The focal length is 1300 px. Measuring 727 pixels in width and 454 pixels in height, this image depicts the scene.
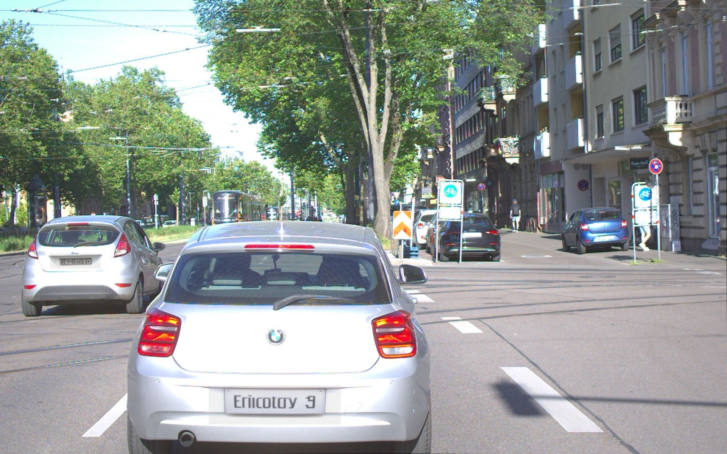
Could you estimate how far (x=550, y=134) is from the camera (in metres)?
67.7

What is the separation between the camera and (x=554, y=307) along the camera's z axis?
62.2 ft

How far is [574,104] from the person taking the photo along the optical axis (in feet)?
205

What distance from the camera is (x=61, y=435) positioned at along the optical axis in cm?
869

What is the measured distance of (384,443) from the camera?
6.66 metres

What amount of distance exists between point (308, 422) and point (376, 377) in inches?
16.6

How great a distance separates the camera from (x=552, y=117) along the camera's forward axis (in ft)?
228

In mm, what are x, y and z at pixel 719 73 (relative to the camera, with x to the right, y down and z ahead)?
(10640, -4386, 38547)

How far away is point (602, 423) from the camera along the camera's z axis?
921 cm

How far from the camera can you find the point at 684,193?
140ft

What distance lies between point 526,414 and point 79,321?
9.33 m

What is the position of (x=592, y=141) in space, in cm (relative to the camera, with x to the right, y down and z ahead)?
(1012, -353, 5671)

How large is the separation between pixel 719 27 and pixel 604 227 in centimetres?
807

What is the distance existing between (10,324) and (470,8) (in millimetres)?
30599

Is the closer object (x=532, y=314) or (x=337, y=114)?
(x=532, y=314)

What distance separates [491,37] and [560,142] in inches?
807

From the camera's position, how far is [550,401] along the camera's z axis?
10.2 metres

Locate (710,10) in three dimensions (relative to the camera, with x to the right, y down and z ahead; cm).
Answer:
(1045, -630, 3875)

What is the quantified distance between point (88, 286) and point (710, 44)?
2625cm

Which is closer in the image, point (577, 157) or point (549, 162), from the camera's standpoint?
point (577, 157)

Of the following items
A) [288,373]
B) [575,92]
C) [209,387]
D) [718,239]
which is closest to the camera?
[209,387]

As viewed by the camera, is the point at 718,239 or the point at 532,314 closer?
the point at 532,314

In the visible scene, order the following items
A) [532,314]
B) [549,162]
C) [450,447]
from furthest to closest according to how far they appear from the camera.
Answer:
[549,162], [532,314], [450,447]
